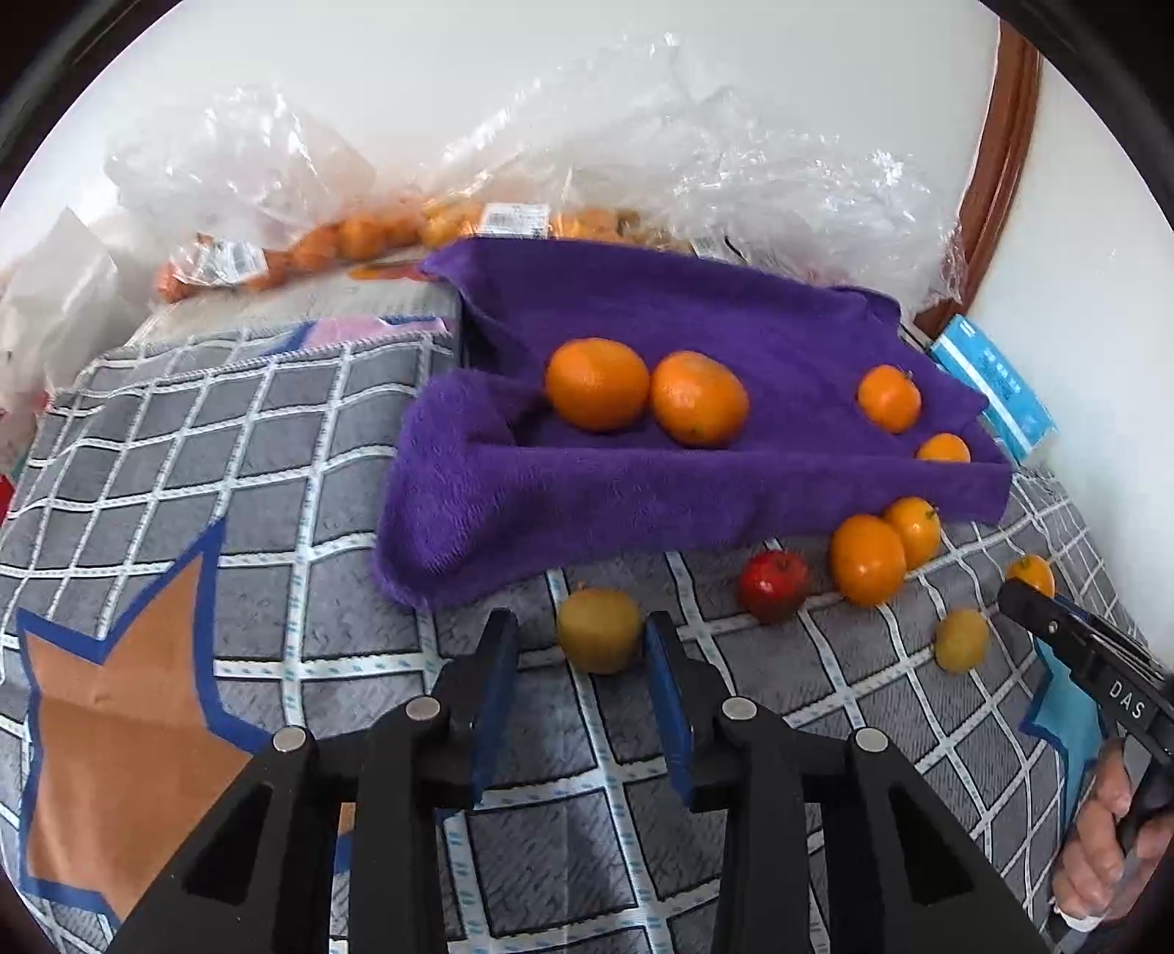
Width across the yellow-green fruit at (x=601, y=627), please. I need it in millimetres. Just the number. 21
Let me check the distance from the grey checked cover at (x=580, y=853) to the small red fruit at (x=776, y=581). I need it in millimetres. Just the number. 97
